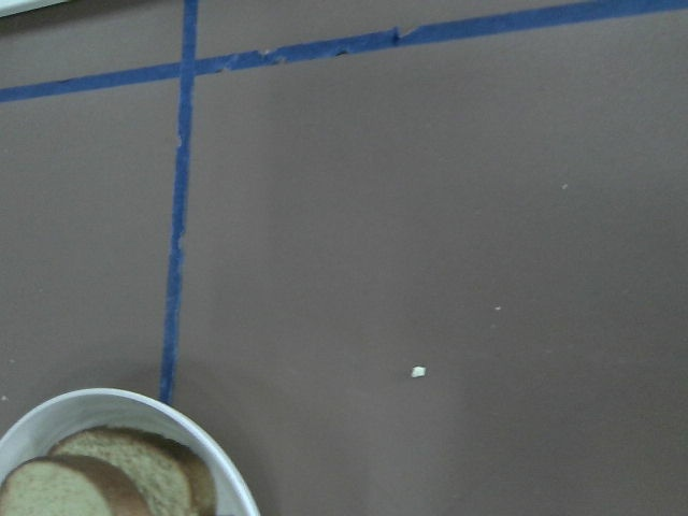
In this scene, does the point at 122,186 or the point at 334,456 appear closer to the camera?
the point at 334,456

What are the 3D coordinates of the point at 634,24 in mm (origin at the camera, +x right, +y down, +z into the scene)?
(134, -108, 230)

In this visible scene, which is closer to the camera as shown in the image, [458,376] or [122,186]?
[458,376]

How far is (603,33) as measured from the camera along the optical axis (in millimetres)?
234

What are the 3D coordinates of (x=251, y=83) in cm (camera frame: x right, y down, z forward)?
(-5.5, -10.1, 28.9)

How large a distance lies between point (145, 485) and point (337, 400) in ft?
0.356

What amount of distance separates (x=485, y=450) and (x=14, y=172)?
346 mm

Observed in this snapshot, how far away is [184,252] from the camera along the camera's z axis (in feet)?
0.962

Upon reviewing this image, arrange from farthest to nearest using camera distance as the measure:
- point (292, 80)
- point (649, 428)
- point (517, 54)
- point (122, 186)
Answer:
point (122, 186) → point (292, 80) → point (517, 54) → point (649, 428)

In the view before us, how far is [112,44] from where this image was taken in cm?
32.4

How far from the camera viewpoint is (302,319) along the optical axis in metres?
0.267

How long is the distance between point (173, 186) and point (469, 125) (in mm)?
174

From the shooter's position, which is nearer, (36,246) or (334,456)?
(334,456)

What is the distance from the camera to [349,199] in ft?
0.870

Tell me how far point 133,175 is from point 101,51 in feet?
0.299

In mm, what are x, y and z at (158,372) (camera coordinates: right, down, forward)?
(-109, 68, 291)

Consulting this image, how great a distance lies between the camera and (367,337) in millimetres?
256

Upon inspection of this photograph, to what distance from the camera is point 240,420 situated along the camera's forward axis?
27.3 centimetres

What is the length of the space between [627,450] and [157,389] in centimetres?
24.4

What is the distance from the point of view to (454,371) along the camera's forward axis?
0.792ft

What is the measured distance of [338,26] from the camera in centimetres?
27.5

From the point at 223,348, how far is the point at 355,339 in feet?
0.255

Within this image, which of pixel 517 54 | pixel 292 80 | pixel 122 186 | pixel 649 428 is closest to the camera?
pixel 649 428
